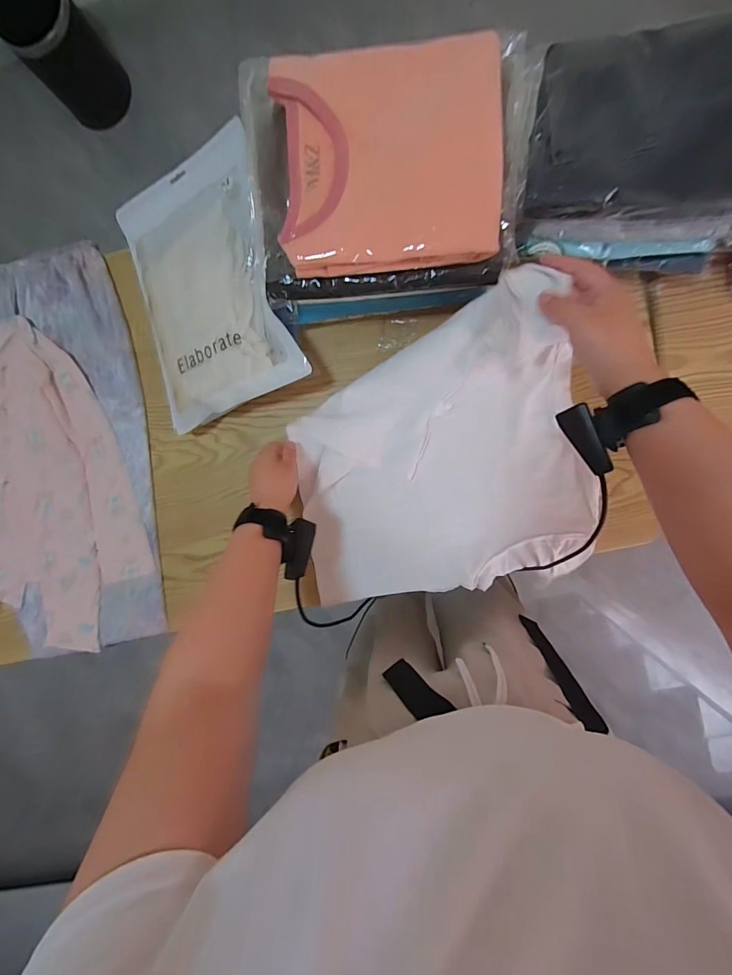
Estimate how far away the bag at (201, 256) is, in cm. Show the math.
Edge pixels: (239, 118), (178, 433)
True span ≈ 44.4 cm
Apparent span = √((239 - 178)² + (433 - 118)²) = 321 px
Focal length ≈ 390 px
Distance = focal length × true span / apparent span = 390 × 44.4 / 321 = 53.9 cm
